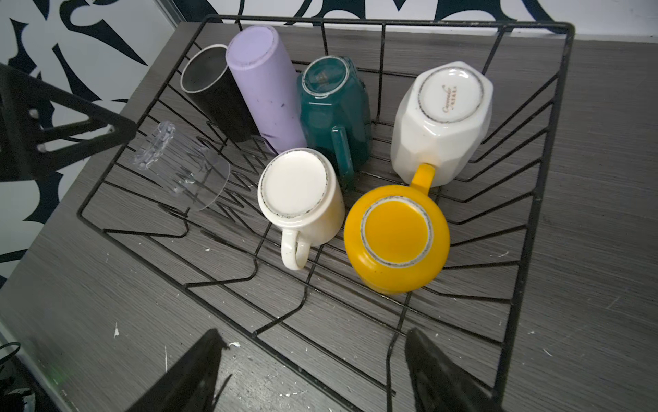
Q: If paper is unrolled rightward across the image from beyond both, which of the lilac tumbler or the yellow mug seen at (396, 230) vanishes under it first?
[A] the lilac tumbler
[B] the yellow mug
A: A
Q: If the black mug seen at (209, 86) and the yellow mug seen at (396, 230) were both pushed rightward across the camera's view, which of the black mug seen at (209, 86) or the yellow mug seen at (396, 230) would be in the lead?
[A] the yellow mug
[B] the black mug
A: A
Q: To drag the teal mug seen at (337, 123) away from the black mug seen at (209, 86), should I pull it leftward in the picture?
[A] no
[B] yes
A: A
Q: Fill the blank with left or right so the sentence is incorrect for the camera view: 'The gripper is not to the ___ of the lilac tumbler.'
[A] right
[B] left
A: A
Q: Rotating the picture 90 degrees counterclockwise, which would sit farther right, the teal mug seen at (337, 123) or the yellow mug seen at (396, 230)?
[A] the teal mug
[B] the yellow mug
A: B
